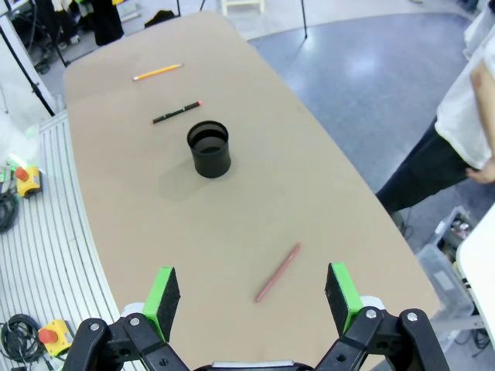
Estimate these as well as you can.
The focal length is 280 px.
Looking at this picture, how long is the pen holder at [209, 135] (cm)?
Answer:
~12.1 cm
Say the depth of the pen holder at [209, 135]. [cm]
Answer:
~58.3 cm
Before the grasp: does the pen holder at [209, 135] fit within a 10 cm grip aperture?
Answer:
yes
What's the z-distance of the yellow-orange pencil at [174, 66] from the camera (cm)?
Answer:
~76.3 cm
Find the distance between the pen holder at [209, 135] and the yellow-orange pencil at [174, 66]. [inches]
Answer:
~13.6 in
